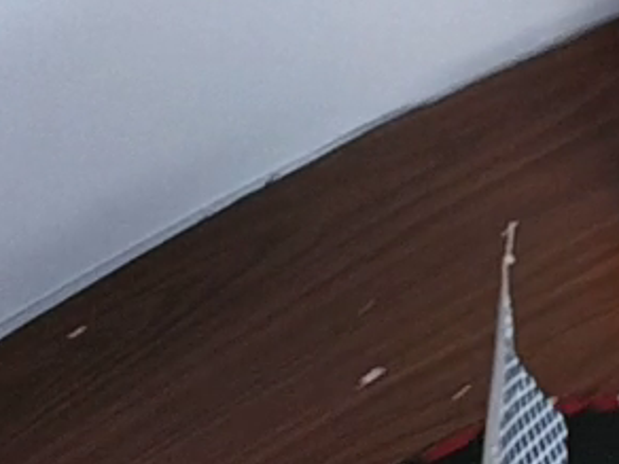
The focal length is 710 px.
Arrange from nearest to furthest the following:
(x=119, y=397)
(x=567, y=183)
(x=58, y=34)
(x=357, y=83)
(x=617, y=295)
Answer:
(x=58, y=34) < (x=617, y=295) < (x=119, y=397) < (x=567, y=183) < (x=357, y=83)

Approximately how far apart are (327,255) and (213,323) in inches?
3.51

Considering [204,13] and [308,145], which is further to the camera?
[308,145]

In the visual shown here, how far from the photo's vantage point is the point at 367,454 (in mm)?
396

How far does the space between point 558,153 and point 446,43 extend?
0.122 metres

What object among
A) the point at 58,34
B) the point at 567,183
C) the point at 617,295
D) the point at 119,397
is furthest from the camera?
the point at 567,183

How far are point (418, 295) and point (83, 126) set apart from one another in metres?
0.240

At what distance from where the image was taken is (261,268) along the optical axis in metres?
0.486

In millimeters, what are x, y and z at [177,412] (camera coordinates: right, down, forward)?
(-86, 111, 436)

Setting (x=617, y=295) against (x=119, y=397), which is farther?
(x=119, y=397)

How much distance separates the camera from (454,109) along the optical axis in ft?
1.769

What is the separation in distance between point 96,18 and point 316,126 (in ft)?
0.638

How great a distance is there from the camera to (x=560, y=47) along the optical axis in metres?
0.563

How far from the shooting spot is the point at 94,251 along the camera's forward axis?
1.672ft

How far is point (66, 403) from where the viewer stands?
456 millimetres

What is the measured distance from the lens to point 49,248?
0.489m

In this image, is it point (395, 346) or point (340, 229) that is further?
point (340, 229)

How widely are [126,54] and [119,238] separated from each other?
14.9cm

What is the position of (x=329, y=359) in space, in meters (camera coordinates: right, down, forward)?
(0.012, 0.078, 0.436)

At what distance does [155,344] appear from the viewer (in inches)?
18.44

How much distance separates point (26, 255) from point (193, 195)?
0.130m

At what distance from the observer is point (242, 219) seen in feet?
1.689

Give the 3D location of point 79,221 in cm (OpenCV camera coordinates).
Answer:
(-16.2, -0.9, 48.6)
